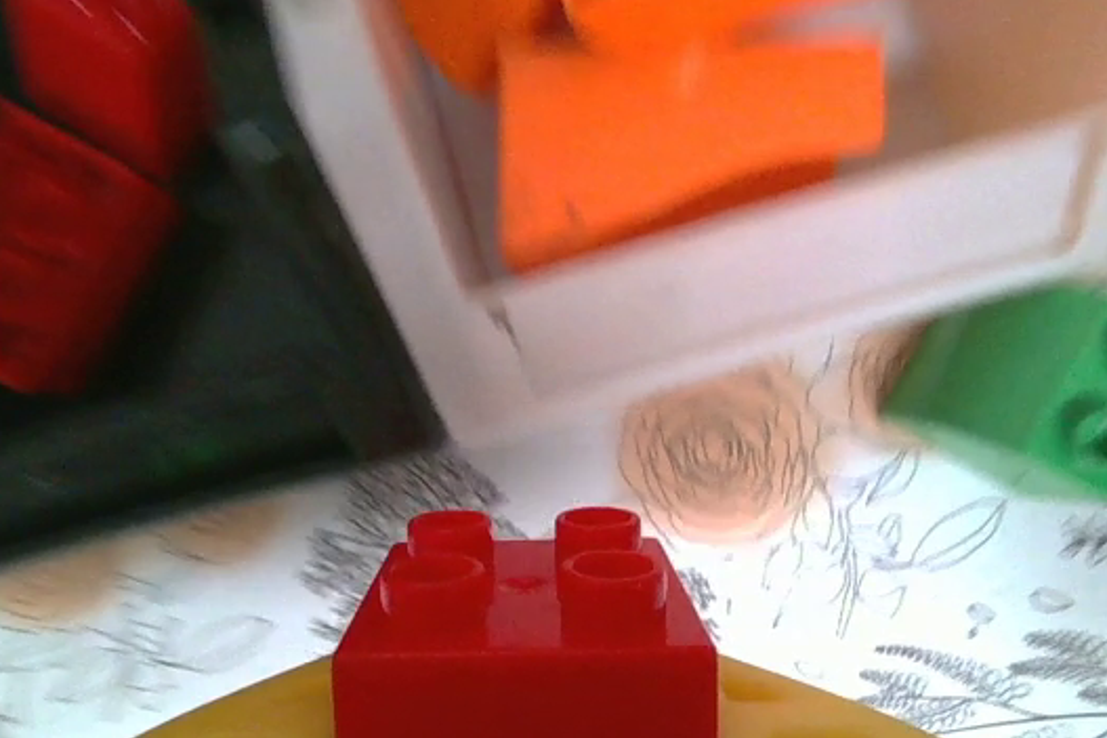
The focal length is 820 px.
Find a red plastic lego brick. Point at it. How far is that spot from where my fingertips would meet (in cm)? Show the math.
Where the fingertips would meet: at (529, 694), depth ~ 9.4 cm
Red plastic lego brick: at (528, 682), depth ~ 6.0 cm
Ahead = object depth - fingertip depth = 6.0 - 9.4 = -3.4 cm
Right of the fingertips ~ -0.1 cm
Down from the fingertips ~ -1.3 cm
Distance = sqrt(ahead**2 + right**2 + down**2) = sqrt((-3.4)**2 + (-0.1)**2 + (-1.3)**2) = 3.6 cm
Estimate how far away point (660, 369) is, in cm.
13.6
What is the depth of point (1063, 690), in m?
0.15
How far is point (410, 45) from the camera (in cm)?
14.9
